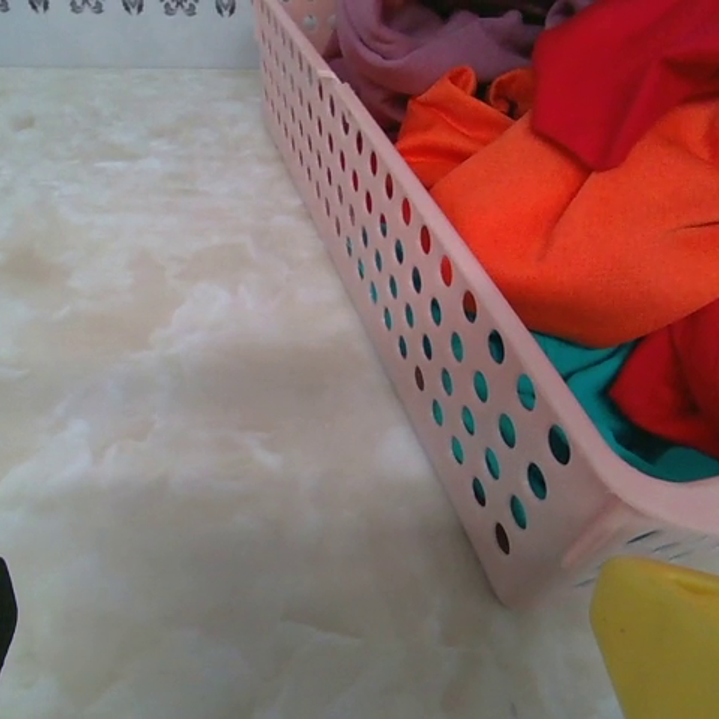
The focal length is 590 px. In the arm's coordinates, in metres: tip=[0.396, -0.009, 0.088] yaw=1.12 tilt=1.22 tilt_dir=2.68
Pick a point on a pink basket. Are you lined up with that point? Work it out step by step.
Pink basket: at (421, 285)
Where the gripper would land if lowered straight down: (295, 716)
Error right in the picture ≈ 0.037 m
Error up in the picture ≈ 0.101 m
Picture right, in the arm's axes = (cos(yaw), sin(yaw)) = (cos(1.12), sin(1.12)) = (0.436, 0.900)
Picture up, in the arm's axes = (-sin(yaw), cos(yaw)) = (-0.900, 0.436)
Move = error right * picture right + error up * picture up = 0.037 * (0.436, 0.900) + 0.101 * (-0.900, 0.436) = (-0.075, 0.077) m
New position = tip + move = (0.396, -0.009) + (-0.075, 0.077) = (0.321, 0.068) m
Length of the move = sqrt((-0.075)^2 + 0.077^2) = 0.107 m
Lined up (within 0.02 m)? 0.107 >= 0.02, so no
